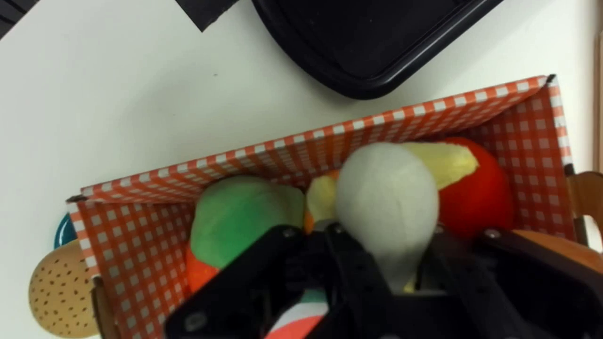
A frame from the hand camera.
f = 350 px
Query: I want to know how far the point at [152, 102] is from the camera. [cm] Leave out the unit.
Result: 27.9
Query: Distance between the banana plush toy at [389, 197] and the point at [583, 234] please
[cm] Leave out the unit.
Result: 12.7
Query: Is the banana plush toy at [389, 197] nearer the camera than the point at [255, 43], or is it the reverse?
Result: banana plush toy at [389, 197]
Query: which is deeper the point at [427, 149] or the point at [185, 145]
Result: point at [185, 145]
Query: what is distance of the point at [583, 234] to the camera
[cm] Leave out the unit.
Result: 17.8
